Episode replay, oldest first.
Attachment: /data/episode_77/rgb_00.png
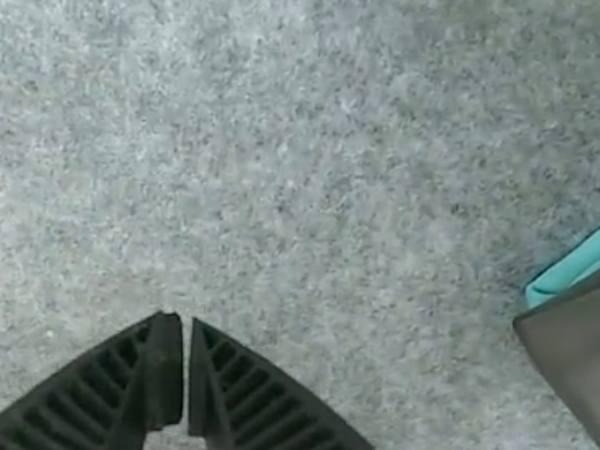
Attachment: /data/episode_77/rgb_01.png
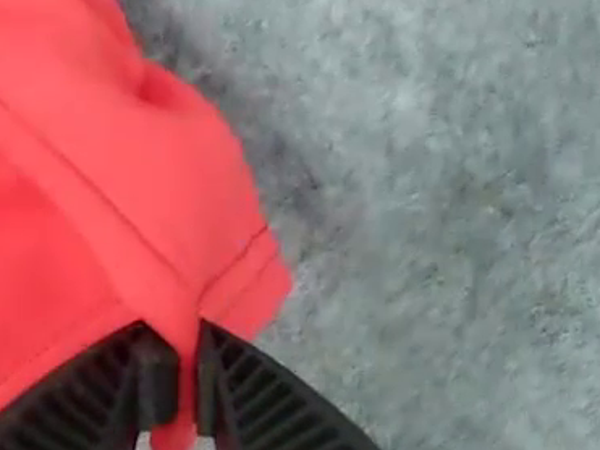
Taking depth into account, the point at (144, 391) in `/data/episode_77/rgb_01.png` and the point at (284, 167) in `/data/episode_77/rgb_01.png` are ten centimetres apart.
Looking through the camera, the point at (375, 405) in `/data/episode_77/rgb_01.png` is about twenty-four centimetres away.
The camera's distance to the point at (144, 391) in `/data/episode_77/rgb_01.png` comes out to twelve centimetres.
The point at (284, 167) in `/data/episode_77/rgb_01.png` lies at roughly twenty-one centimetres from the camera.
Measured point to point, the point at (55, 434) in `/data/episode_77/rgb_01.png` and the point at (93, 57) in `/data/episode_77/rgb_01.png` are eight centimetres apart.
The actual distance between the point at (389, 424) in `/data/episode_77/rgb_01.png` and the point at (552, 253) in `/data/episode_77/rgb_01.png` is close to eight centimetres.
